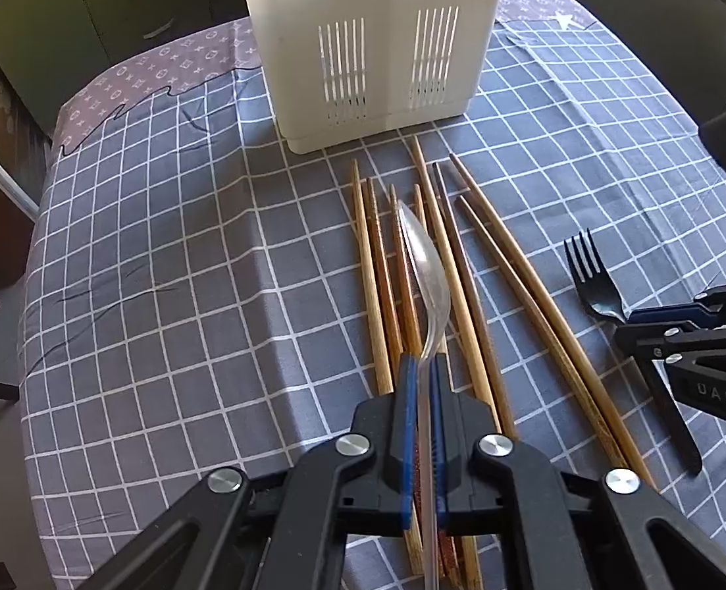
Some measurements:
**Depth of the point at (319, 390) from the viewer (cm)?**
20

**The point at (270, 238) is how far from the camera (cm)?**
23

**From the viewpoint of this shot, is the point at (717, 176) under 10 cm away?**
No

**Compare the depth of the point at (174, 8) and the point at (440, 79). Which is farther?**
point at (174, 8)

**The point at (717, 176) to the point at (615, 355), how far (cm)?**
22

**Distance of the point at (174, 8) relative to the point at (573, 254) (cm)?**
174

